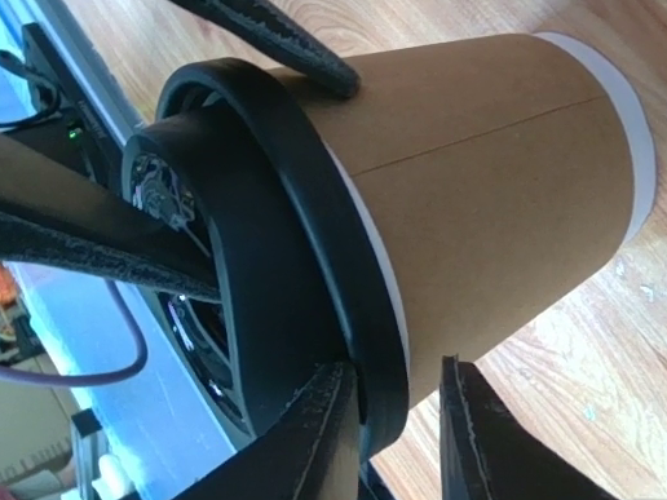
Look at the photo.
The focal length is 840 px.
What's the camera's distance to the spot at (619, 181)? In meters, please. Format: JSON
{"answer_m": 0.186}
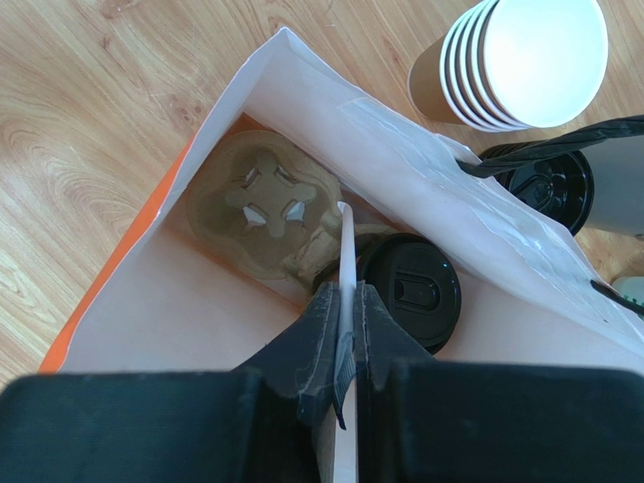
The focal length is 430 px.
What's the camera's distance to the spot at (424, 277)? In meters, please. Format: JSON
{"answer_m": 0.293}
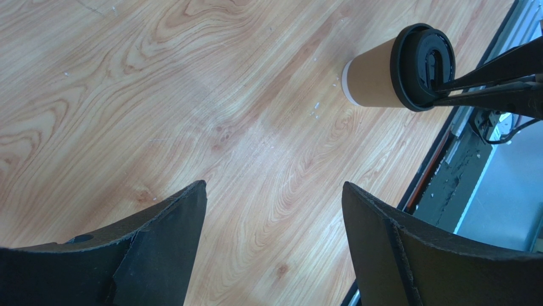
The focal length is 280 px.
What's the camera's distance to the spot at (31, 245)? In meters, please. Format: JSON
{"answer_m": 0.206}
